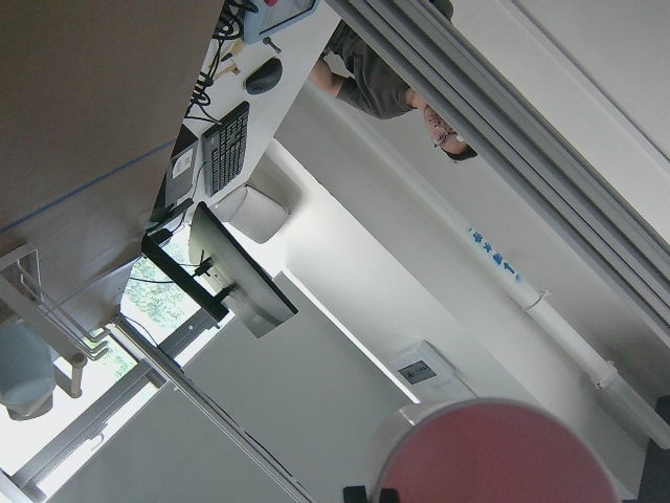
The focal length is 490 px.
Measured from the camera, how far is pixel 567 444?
21.4 cm

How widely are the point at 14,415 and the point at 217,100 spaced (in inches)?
27.60

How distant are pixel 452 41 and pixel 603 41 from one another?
6.601 ft

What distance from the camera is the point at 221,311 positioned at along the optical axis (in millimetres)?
1237

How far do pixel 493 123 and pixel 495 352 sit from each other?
2189 millimetres

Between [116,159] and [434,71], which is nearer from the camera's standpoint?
[434,71]

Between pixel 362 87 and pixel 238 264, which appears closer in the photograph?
pixel 238 264

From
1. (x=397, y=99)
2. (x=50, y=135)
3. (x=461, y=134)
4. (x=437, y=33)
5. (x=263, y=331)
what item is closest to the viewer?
(x=437, y=33)

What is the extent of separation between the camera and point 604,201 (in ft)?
1.46

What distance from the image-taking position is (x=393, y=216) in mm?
2513

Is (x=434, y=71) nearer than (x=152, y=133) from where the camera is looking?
Yes

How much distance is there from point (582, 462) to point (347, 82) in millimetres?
1900

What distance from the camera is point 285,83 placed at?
1311mm

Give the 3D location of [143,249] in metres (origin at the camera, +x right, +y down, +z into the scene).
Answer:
(-0.476, -0.011, 1.210)

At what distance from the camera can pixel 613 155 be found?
2.27 m

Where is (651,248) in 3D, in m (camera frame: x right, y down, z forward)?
(0.290, -0.005, 0.445)

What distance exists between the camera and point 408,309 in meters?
2.59

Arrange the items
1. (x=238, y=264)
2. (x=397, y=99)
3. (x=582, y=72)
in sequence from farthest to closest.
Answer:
(x=582, y=72) → (x=397, y=99) → (x=238, y=264)

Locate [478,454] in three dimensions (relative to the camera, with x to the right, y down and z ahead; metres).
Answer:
(0.063, 0.088, 0.215)

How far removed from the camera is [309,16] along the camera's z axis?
1091mm

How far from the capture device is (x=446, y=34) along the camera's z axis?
0.44 m

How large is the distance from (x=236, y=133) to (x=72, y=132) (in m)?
0.74
